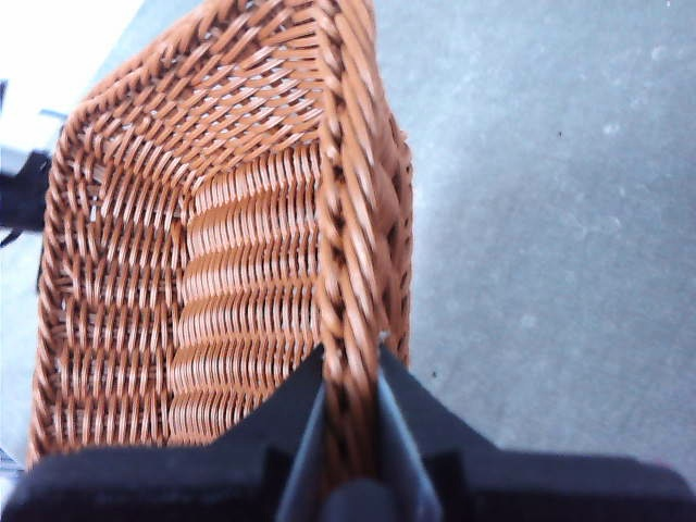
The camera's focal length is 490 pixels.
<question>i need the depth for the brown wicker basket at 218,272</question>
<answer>about 25.6cm</answer>
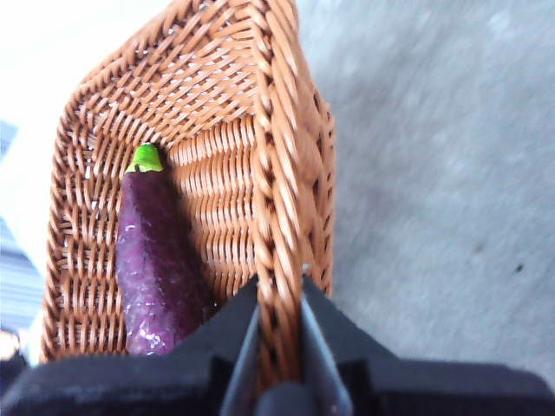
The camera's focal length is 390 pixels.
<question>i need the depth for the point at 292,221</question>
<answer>about 11.5cm</answer>
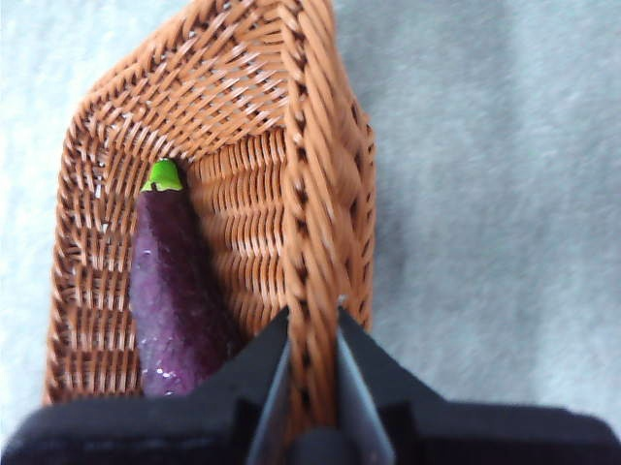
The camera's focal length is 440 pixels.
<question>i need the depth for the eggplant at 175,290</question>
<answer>about 20.1cm</answer>
